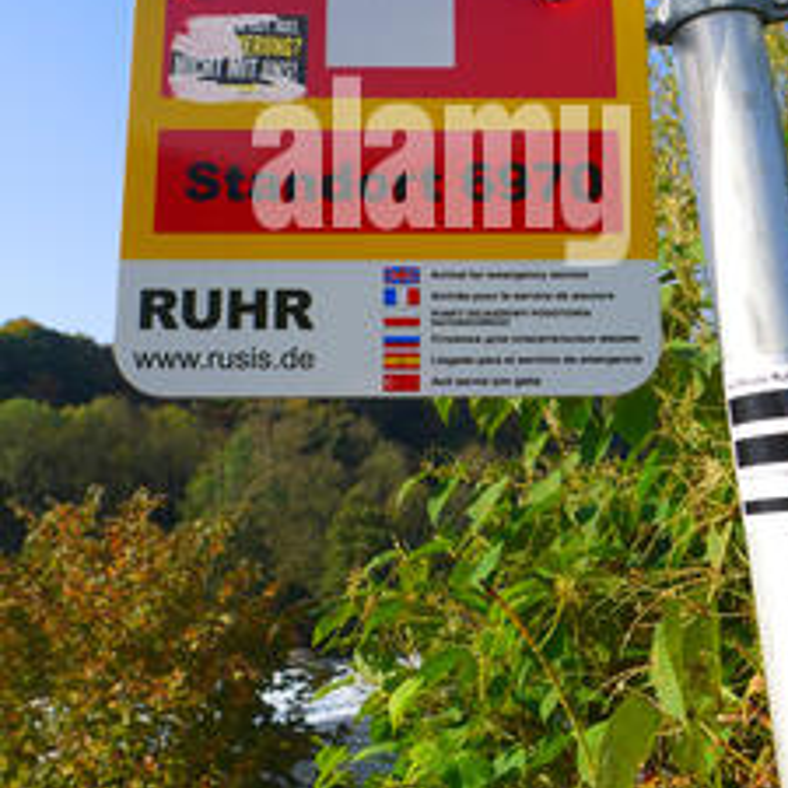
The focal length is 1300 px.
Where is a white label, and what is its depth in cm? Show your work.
Location: (383, 330)
Endpoints: (124, 330), (656, 330)
Size in the image = 656 - 124 = 532 px
Physical size ≈ 40.4 cm
Depth = focal length * physical size / size in the image = 1300 * 40.4 / 532 = 98.7 cm
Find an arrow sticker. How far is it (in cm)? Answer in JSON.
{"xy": [779, 446], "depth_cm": 89.6}
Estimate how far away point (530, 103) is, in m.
1.042
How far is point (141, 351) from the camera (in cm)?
97.4
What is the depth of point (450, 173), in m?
1.018
